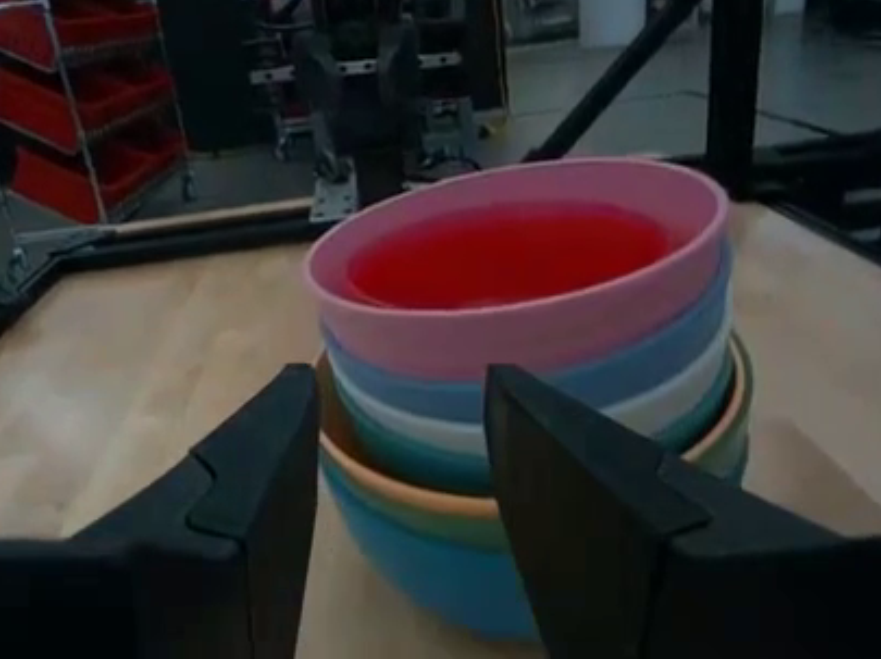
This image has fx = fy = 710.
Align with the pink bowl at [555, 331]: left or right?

Right

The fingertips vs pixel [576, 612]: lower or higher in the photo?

Higher

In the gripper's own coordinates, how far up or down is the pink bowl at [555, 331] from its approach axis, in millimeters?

Down 30 mm

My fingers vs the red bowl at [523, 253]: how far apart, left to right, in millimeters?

Right 71 mm

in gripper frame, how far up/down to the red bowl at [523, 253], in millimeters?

Down 46 mm

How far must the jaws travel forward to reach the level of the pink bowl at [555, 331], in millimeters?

Approximately 90 mm

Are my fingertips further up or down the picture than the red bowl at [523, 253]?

Down

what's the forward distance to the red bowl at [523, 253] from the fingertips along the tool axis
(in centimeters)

Approximately 21.4 cm

